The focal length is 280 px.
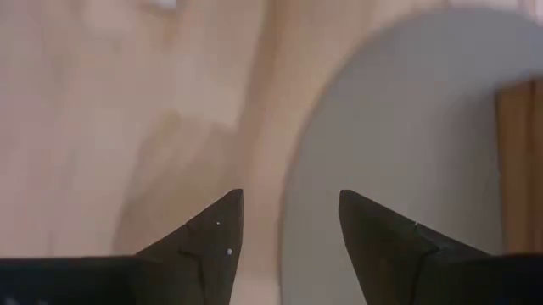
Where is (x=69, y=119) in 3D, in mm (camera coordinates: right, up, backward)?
(-102, 18, -139)

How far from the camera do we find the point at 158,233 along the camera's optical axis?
0.474 ft

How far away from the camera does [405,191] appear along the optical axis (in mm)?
185

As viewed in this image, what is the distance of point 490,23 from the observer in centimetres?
22.4

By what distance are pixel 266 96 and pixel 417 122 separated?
110 mm

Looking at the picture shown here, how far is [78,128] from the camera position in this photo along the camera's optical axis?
0.140 metres

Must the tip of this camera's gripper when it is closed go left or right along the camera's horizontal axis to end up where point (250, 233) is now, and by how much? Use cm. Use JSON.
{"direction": "left", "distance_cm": 2.1}

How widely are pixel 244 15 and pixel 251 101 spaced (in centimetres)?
5.5

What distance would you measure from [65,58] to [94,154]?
52 mm

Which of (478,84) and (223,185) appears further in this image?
(478,84)

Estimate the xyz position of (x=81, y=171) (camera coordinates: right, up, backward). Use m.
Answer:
(-0.095, -0.009, -0.138)

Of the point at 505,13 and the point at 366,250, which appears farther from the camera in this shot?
the point at 505,13

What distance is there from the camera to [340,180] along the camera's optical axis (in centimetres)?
17.3

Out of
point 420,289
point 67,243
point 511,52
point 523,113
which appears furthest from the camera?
point 511,52

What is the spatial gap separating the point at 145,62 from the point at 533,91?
0.259 meters

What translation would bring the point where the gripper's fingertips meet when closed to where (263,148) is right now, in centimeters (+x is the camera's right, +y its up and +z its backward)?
(-1.4, 2.2, -5.5)

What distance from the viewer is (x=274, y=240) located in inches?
6.28

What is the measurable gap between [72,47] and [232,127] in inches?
3.65

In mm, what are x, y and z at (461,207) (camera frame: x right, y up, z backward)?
(138, -39, -196)

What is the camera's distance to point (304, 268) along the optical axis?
0.530ft

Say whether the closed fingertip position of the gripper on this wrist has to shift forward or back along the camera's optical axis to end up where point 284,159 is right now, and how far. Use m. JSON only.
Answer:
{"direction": "forward", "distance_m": 0.057}

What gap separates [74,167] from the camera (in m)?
0.138

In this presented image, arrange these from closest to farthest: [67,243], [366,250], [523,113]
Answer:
[366,250]
[67,243]
[523,113]

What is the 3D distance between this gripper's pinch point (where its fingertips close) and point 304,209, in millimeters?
59

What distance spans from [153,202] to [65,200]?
41mm

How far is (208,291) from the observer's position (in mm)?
61

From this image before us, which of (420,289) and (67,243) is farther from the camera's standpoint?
(67,243)
